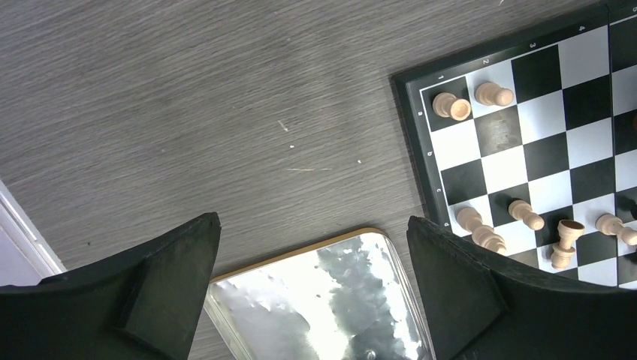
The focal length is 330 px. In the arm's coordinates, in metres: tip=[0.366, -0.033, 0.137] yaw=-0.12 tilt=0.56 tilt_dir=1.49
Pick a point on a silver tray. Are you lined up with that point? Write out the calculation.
Silver tray: at (319, 304)
Spot straight below the gripper: (317, 158)
Error right in the image ≈ 0.002 m
Error up in the image ≈ -0.146 m
Image right, in the arm's axes = (cos(yaw), sin(yaw)) = (cos(-0.12), sin(-0.12)) = (0.993, -0.120)
Image up, in the arm's axes = (-sin(yaw), cos(yaw)) = (0.120, 0.993)
Move = error right × image right + error up × image up = 0.002 × (0.993, -0.120) + (-0.146) × (0.120, 0.993) = (-0.016, -0.145) m
New position = tip + move = (0.366, -0.033) + (-0.016, -0.145) = (0.350, -0.178) m
Distance to move = √((-0.016)² + (-0.145)²) = 0.146 m
Lined up (within 0.02 m)? 0.146 ≥ 0.02, so no
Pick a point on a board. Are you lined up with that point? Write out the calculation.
Board: at (542, 150)
Spot straight below the gripper: (317, 158)
Error right in the image ≈ 0.171 m
Error up in the image ≈ 0.012 m
Image right, in the arm's axes = (cos(yaw), sin(yaw)) = (cos(-0.12), sin(-0.12)) = (0.993, -0.120)
Image up, in the arm's axes = (-sin(yaw), cos(yaw)) = (0.120, 0.993)
Move = error right × image right + error up × image up = 0.171 × (0.993, -0.120) + 0.012 × (0.120, 0.993) = (0.171, -0.009) m
New position = tip + move = (0.366, -0.033) + (0.171, -0.009) = (0.537, -0.042) m
Distance to move = √(0.171² + (-0.009)²) = 0.171 m
Lined up (within 0.02 m)? 0.171 ≥ 0.02, so no
